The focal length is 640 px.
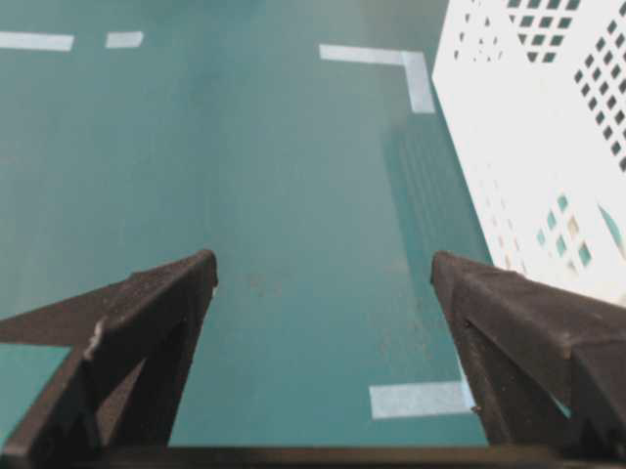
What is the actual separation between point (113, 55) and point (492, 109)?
282mm

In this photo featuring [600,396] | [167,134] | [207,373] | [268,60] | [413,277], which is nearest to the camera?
[600,396]

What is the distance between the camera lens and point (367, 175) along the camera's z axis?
0.44 m

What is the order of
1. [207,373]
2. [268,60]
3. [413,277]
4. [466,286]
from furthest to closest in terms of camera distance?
1. [268,60]
2. [413,277]
3. [207,373]
4. [466,286]

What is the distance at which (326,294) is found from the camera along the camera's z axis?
15.08 inches

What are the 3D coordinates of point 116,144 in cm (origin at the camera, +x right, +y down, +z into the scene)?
(-13.1, -6.7, 43.1)

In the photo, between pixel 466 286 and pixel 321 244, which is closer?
pixel 466 286

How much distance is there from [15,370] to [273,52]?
457 mm

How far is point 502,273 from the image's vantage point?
0.423ft

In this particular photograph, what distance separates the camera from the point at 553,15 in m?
0.48

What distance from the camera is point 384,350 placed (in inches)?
14.43

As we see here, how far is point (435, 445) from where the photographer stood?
13.27 inches

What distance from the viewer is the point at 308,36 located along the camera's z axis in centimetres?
52.4

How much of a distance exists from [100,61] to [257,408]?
294 millimetres

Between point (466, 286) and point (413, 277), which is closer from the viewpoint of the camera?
point (466, 286)

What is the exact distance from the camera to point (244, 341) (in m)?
0.36

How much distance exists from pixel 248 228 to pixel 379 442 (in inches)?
6.06

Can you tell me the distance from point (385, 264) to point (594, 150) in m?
0.19

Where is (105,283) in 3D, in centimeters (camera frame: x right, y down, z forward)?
(-11.9, 2.4, 36.9)

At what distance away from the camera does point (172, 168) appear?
16.74 inches

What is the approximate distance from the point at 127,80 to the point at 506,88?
26.8 cm

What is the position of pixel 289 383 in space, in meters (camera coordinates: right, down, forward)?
(-0.011, 0.077, 0.347)
